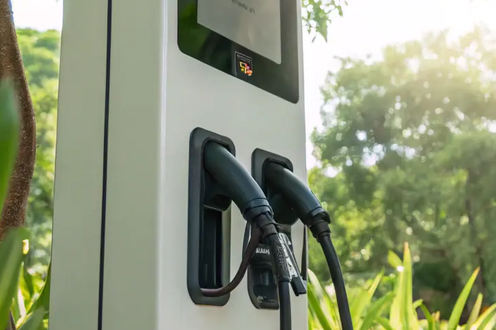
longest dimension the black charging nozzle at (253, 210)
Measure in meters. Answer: Roughly 0.29 m.
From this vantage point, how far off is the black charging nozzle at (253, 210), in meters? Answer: Roughly 1.84 m.
